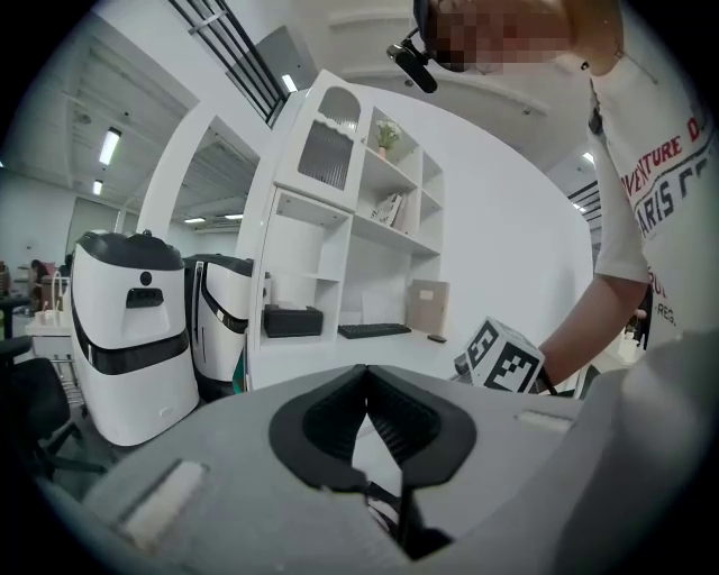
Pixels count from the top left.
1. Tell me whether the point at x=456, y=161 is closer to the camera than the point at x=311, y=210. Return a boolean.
false
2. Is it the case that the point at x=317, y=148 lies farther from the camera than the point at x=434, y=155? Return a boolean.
false
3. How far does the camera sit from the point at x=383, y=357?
55.4 centimeters
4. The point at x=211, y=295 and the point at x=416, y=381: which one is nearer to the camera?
the point at x=416, y=381
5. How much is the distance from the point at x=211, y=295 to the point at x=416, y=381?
127.3 centimeters
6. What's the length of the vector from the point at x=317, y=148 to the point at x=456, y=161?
119.1 centimeters
